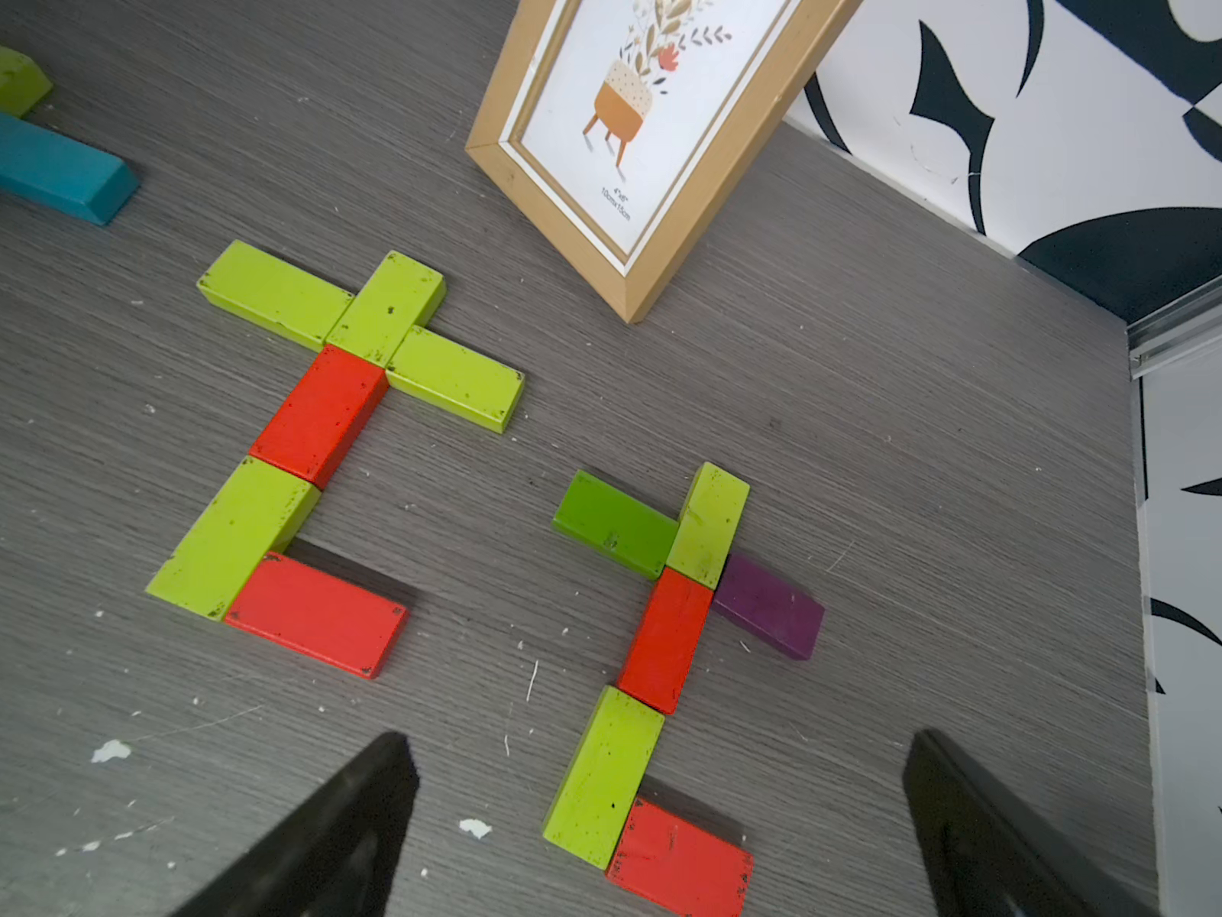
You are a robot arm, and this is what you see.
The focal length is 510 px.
> Of the purple block at (760,600) and the red block at (296,606), which one is farther from the camera?
the purple block
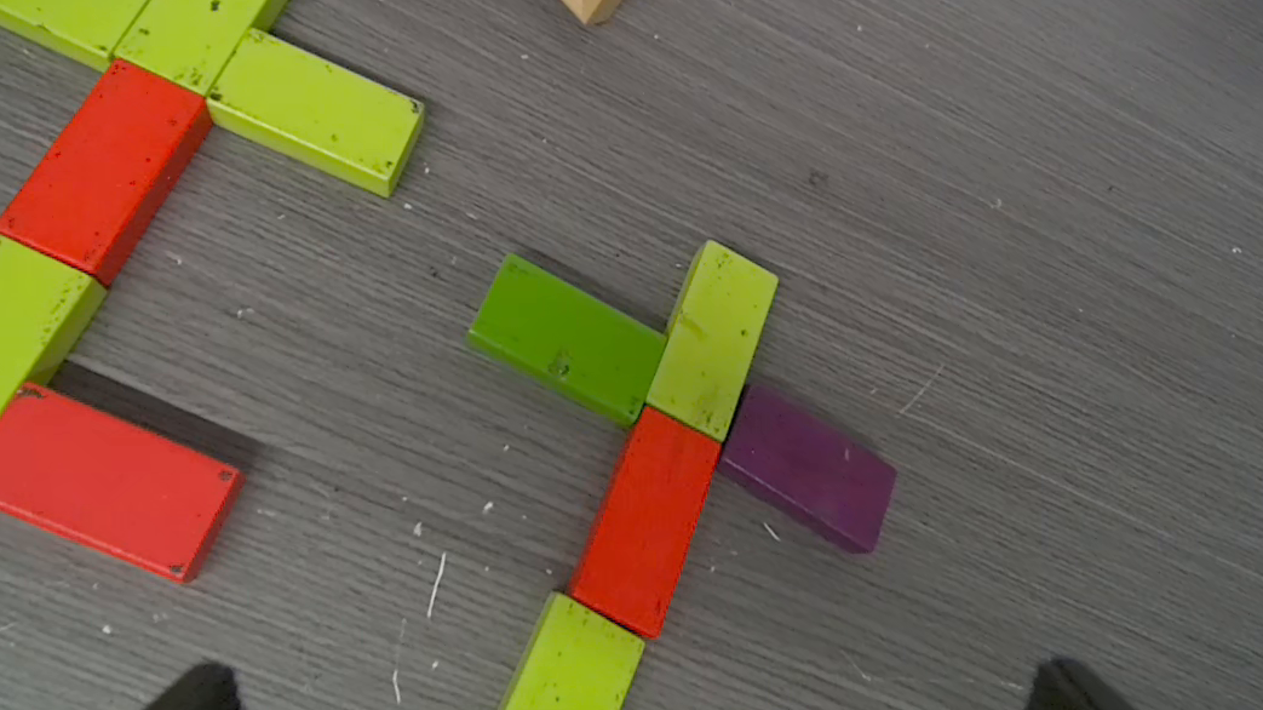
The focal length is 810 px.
> Of the red block at (75,469) and the purple block at (793,459), which one is farther from the camera?
the purple block
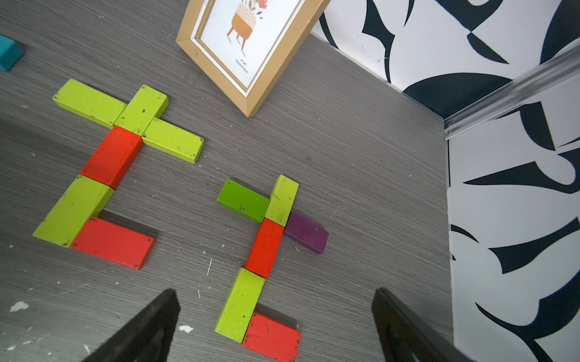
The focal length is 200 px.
> Of the red block at (105,240) and the purple block at (303,230), which one is farther from the camera?
the purple block
